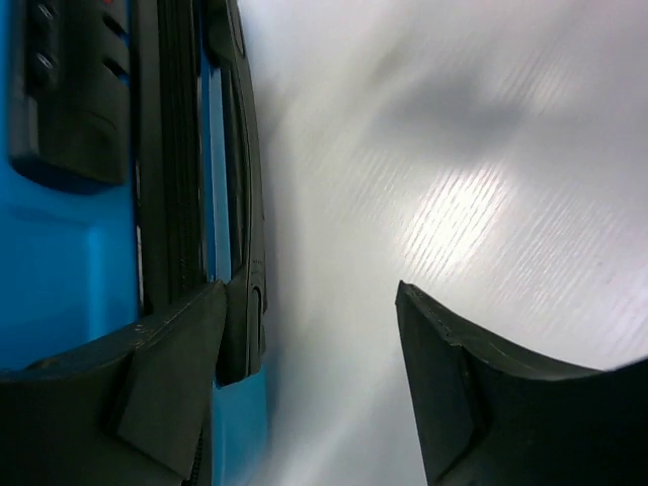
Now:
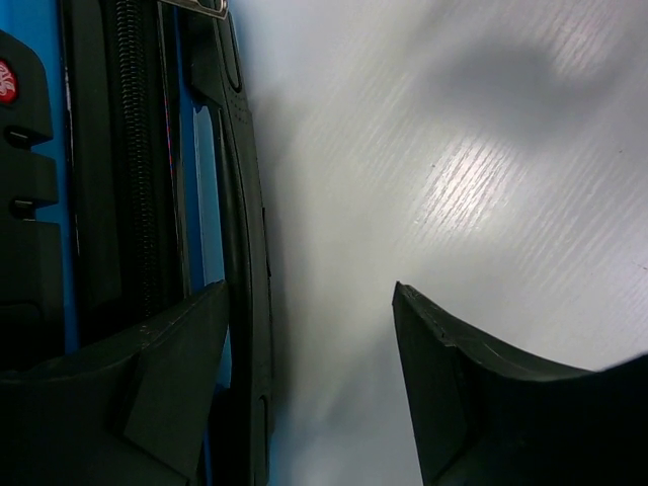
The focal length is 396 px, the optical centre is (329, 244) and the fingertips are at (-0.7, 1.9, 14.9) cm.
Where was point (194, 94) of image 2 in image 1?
[211, 57]
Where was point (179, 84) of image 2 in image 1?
[200, 52]
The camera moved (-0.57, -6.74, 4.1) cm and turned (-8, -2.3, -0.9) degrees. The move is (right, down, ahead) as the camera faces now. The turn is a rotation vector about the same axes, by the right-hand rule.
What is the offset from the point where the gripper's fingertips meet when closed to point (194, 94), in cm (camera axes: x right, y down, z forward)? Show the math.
Same point in image 1: (211, 57)
Lens distortion: small
With the camera's turn undone = (211, 57) rotated by (8, 2.3, 0.9) degrees = (223, -15)
Shift in y = -15 - 94 = -109 px
Pixels from centre = -15 - 244 = -259 px
Depth = (focal length * move down - pixels from centre * move ahead) / shift = (396 * (-6.74) - (-259) * 4.1) / (-109) = (-2669.04 - (-1061.9)) / (-109) = -1607.14 / (-109) = 14.7 cm
Right of the camera = (x - centre x) * depth / focal length = (194 - 329) * 14.7 / 396 = -5.0 cm
Down from the camera = (y - centre y) * depth / focal length = (94 - 244) * 14.7 / 396 = -5.6 cm
From the fingertips = (right, down, depth) - fingertips = (-5.0, -5.6, 14.7) - (-0.7, 1.9, 14.9) = (-4.3, -7.5, -0.2) cm
Between the fingers? no
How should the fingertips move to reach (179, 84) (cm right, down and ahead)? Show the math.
Same point in image 1: (200, 52)
Lens distortion: small
With the camera's turn undone = (200, 52) rotated by (8, 2.3, 0.9) degrees = (211, -21)
Shift in y = -21 - 84 = -105 px
Pixels from centre = -21 - 244 = -265 px
Depth = (focal length * move down - pixels from centre * move ahead) / shift = (396 * (-6.74) - (-265) * 4.1) / (-105) = (-2669.04 - (-1086.5)) / (-105) = -1582.54 / (-105) = 15.1 cm
Right of the camera: about -5.8 cm
Down from the camera: about -6.2 cm
From the fingertips = (right, down, depth) - fingertips = (-5.8, -6.2, 15.1) - (-0.7, 1.9, 14.9) = (-5.1, -8.1, 0.2) cm
Between the fingers? no
